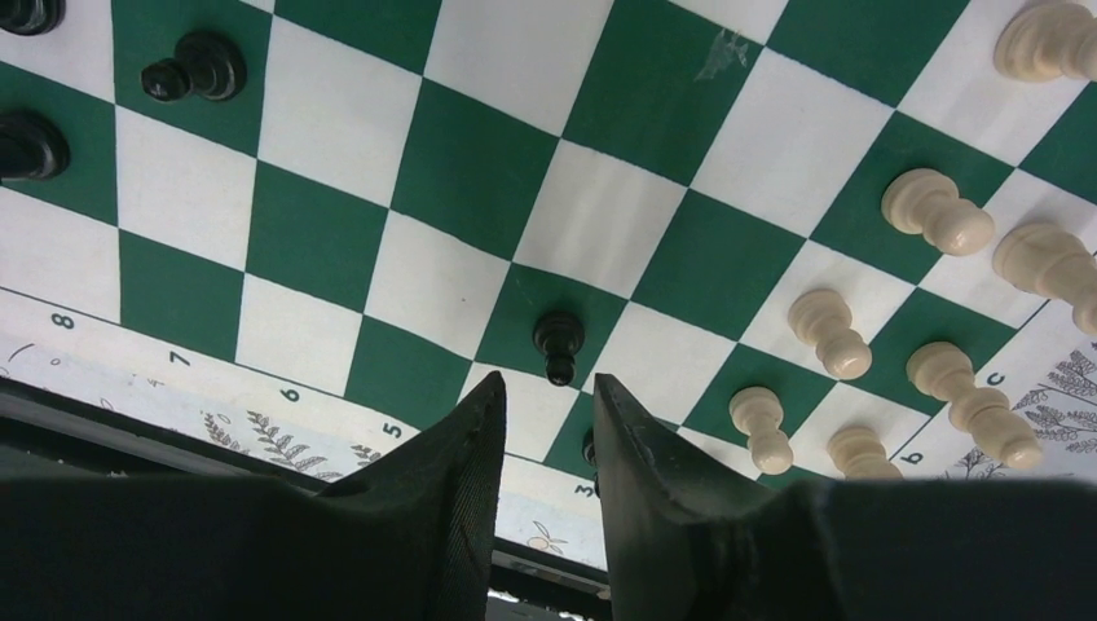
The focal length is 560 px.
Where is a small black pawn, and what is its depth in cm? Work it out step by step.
Location: (203, 71)
Endpoints: (148, 67), (245, 67)
Size in pixels = 245 − 148 = 97 px
Real size ≈ 2.1 cm
Distance from the camera = focal length × real size / size in pixels = 560 × 2.1 / 97 = 12.1 cm
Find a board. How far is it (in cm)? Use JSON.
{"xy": [299, 249], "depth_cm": 16.3}
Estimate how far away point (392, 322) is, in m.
0.175
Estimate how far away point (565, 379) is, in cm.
16.2
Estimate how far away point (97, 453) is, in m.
0.220
